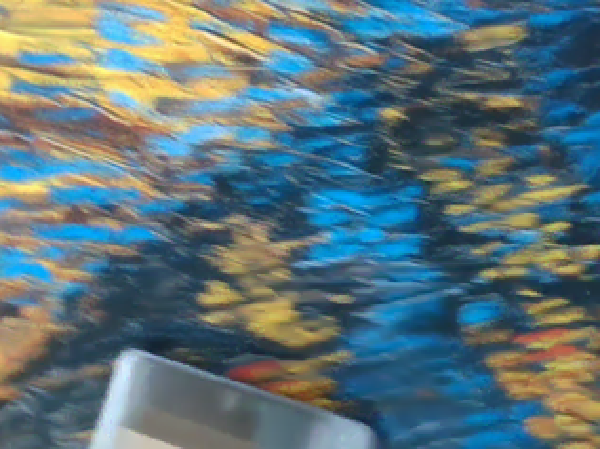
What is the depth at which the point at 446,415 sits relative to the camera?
0.427 m

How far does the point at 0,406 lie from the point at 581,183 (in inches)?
12.11

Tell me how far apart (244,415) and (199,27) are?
0.631ft

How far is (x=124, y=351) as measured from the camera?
419 millimetres

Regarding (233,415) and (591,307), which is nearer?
(233,415)

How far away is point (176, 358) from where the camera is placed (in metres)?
0.421

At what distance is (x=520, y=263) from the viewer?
434 millimetres

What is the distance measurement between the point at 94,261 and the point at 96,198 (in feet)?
0.102

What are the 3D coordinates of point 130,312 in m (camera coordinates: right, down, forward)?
(-0.084, 0.044, 0.421)

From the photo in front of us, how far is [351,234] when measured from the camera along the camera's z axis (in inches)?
16.92

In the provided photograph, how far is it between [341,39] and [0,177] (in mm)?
182

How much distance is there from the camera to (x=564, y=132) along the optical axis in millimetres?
439

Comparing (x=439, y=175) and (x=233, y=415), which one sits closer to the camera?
(x=233, y=415)

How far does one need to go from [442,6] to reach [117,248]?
0.202 metres

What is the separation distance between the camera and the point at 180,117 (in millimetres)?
428

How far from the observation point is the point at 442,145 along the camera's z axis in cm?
43.5

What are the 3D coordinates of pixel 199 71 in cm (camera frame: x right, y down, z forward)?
(-5.0, -7.6, 42.9)

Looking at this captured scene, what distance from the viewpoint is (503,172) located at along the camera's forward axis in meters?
0.436

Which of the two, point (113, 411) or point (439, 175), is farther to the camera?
point (439, 175)

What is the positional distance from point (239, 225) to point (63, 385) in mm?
117

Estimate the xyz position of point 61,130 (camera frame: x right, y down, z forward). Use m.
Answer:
(-0.118, -0.046, 0.423)
